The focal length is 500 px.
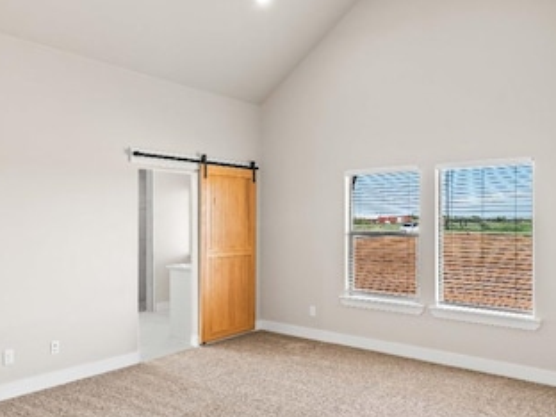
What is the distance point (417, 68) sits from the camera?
207 inches

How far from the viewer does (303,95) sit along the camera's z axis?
613cm

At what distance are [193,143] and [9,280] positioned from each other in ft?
8.04

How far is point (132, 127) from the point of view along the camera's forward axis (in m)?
4.99

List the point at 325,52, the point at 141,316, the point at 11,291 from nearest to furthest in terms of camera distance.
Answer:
the point at 11,291 < the point at 325,52 < the point at 141,316

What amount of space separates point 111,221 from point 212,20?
2171mm

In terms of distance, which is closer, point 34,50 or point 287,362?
point 34,50

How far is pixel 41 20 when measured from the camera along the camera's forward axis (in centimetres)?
401

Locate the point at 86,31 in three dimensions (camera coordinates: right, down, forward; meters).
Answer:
(-1.66, -1.53, 4.29)

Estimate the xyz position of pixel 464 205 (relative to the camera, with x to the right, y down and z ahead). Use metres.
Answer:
(1.80, -0.02, 5.02)

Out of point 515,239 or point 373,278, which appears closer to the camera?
point 515,239

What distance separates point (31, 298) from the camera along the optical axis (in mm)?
4138

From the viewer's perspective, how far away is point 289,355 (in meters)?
5.29

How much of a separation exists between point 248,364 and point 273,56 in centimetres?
340

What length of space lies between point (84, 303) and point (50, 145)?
1.47m

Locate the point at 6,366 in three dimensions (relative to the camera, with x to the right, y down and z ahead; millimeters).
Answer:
(-2231, 1293, 3956)

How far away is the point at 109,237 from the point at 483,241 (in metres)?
3.59

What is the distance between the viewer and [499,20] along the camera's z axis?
4.75 meters

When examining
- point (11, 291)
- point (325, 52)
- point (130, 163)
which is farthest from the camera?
point (325, 52)

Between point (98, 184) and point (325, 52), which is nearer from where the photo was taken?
point (98, 184)

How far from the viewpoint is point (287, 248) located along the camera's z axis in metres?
6.25

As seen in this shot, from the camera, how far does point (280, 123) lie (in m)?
6.34

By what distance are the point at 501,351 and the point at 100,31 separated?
182 inches
